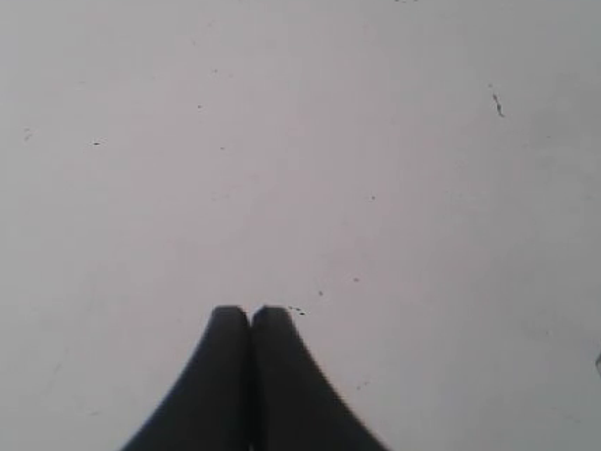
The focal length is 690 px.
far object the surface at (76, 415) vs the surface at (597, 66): The surface at (597, 66).
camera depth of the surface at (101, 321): 0.337 meters.
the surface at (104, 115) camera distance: 0.484 meters.
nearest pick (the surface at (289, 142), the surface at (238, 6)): The surface at (289, 142).
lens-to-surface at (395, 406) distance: 0.300 meters.
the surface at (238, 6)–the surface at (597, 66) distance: 0.304 meters.
